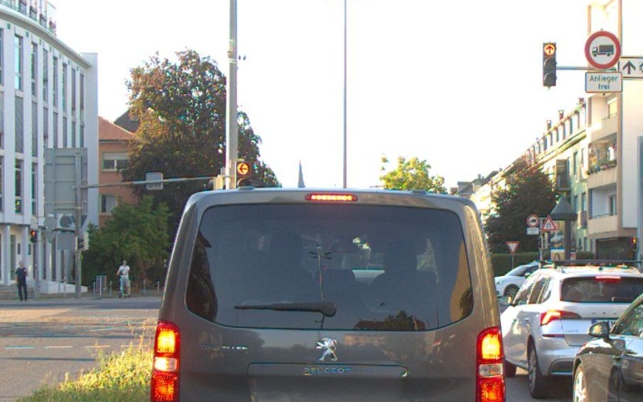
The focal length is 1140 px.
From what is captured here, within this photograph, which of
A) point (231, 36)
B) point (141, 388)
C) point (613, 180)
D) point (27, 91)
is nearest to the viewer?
point (141, 388)

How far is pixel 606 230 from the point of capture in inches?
2708

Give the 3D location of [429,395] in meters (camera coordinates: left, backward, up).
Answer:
(-0.52, -5.50, -0.90)

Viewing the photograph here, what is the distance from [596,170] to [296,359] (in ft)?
223

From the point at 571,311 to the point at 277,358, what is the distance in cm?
815

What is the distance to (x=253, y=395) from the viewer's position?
5.52 metres

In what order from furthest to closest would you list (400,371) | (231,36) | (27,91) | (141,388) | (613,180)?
(27,91) > (613,180) > (231,36) > (141,388) > (400,371)

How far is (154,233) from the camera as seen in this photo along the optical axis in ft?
264

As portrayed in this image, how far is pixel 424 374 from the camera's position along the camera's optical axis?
18.0ft

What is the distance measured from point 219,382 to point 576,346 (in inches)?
324

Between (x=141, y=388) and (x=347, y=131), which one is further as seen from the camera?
(x=347, y=131)

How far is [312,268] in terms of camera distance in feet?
18.6

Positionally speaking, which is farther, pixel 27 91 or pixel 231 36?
pixel 27 91

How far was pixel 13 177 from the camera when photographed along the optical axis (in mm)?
70106

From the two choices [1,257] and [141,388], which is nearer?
[141,388]

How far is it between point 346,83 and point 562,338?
44156mm

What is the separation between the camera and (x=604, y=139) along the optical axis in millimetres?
71843

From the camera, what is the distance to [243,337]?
555 cm

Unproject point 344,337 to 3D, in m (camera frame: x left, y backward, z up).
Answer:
(-0.11, -5.48, -0.63)

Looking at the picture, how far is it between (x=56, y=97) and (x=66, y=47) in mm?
3248

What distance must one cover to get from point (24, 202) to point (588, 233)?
35.6 meters

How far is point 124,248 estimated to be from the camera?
78.5 meters

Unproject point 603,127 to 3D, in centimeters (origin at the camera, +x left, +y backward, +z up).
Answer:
(-1731, -6964, 428)
